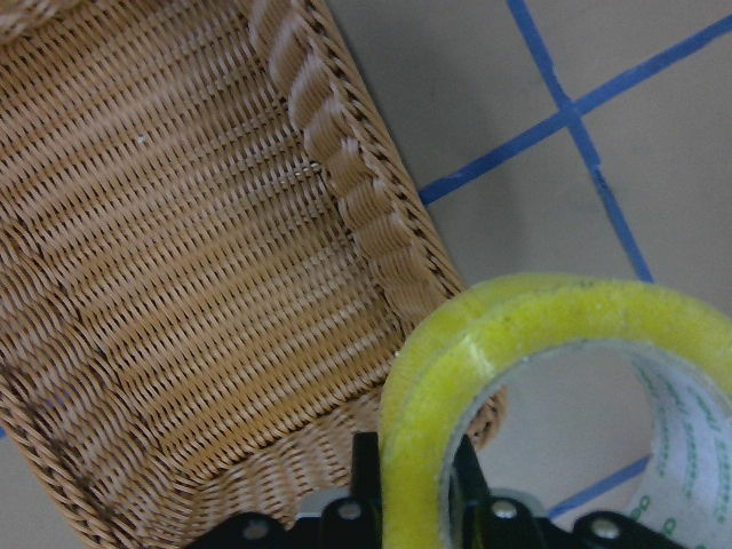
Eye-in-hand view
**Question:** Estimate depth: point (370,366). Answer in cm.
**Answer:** 33.6 centimetres

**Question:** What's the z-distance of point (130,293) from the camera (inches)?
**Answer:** 12.6 inches

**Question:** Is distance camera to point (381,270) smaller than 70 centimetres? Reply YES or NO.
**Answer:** YES

